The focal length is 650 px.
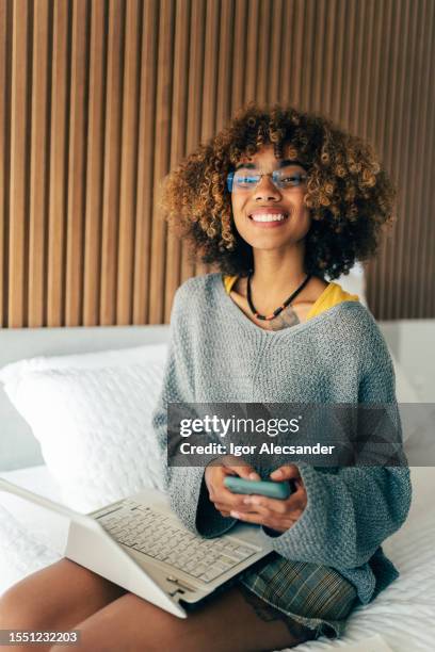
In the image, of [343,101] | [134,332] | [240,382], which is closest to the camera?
[240,382]

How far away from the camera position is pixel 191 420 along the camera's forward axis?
120cm

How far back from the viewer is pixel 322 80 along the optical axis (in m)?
2.27

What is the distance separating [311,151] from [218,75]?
931 millimetres

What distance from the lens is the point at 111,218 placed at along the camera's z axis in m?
1.79

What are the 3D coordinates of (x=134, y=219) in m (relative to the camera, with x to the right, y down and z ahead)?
(-0.23, -0.30, 1.85)

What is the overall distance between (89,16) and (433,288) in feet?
5.83

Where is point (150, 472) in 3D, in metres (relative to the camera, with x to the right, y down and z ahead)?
(-0.14, 0.31, 1.39)

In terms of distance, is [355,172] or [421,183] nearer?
[355,172]

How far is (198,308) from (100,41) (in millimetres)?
869

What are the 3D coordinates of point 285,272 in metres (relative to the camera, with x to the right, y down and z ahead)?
(0.12, -0.10, 1.20)

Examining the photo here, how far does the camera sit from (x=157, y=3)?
5.94 ft

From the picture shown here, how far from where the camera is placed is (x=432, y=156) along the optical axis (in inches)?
104

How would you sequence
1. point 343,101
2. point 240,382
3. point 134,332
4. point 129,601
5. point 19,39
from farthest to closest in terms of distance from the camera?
point 343,101
point 134,332
point 19,39
point 240,382
point 129,601

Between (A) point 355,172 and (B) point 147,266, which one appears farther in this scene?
(B) point 147,266

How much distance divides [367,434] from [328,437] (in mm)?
66

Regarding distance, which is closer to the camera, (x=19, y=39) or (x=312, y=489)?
(x=312, y=489)

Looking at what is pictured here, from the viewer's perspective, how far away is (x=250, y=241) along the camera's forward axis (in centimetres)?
118

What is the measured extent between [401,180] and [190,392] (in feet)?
5.55

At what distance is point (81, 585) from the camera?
3.10 ft

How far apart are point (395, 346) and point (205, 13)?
4.37 feet

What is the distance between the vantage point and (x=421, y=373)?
2539 millimetres

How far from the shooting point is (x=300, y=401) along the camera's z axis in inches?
42.8
